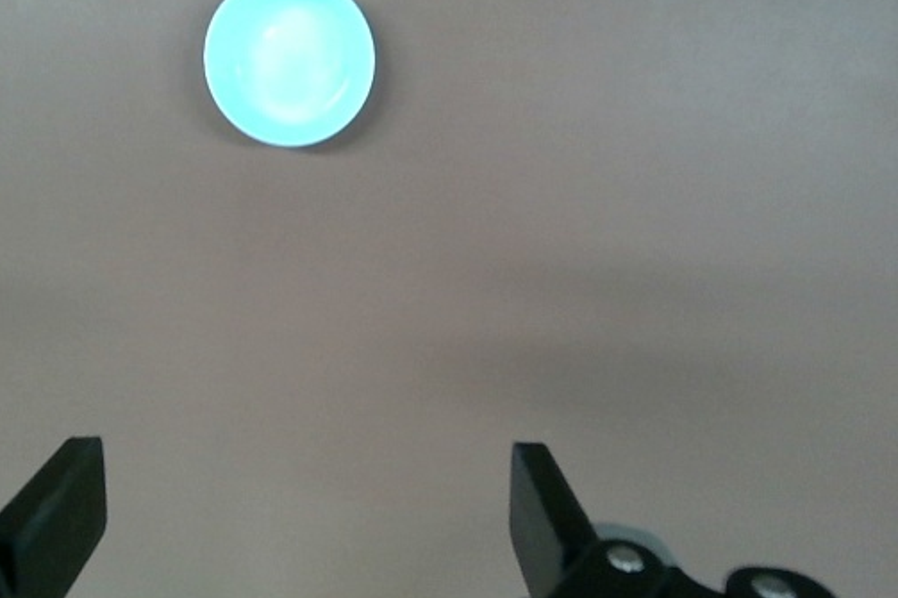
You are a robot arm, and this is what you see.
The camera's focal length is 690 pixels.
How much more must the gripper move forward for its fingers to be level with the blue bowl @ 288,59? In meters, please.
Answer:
0.362
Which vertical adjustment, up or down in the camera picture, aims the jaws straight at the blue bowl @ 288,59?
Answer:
up
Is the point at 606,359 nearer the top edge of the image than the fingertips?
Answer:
yes
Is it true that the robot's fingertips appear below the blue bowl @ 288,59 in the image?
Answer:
yes
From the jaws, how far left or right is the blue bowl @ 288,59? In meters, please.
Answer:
left: 0.038
